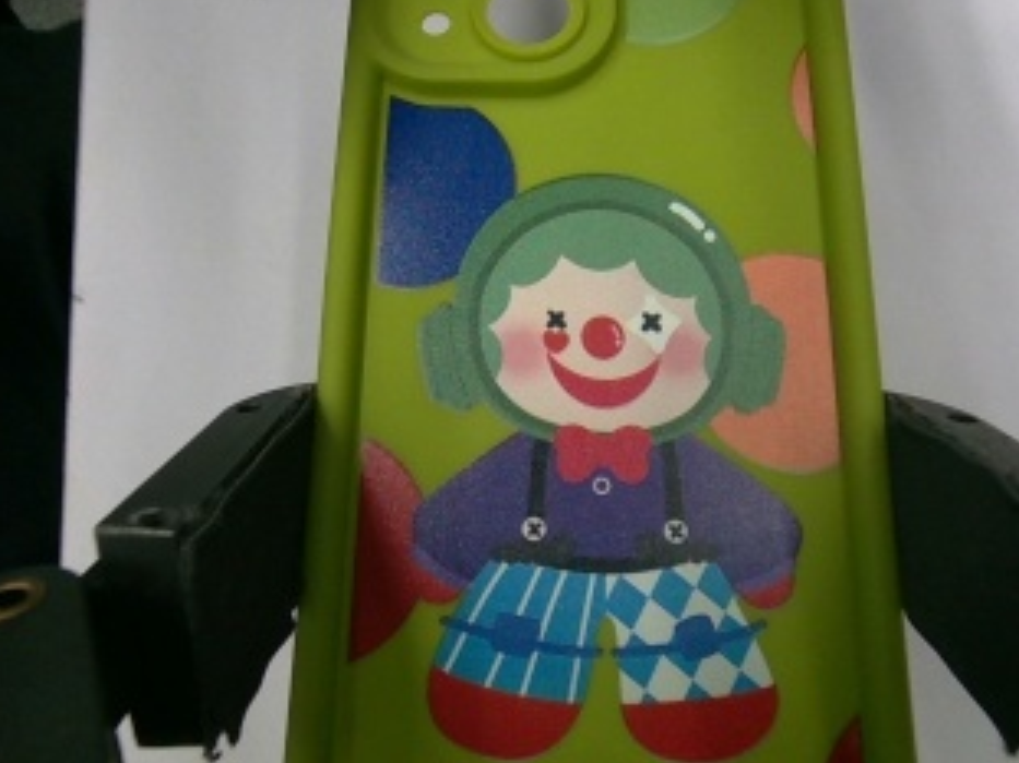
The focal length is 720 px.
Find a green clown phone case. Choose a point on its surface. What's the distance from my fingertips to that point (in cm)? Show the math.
Where the fingertips would meet: pixel (577, 414), depth ≈ 11.2 cm
Green clown phone case: pixel (601, 594), depth ≈ 7.6 cm
Forward = object depth - fingertip depth = 7.6 - 11.2 = -3.6 cm
Right of the fingertips ≈ 0.0 cm
Down from the fingertips ≈ 1.7 cm
Straight-line distance = √(forward² + right² + down²) = √((-3.6)² + 0.0² + 1.7²) = 4.0 cm
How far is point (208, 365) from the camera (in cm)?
17.5
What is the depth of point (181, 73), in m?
0.199
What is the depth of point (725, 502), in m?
0.079
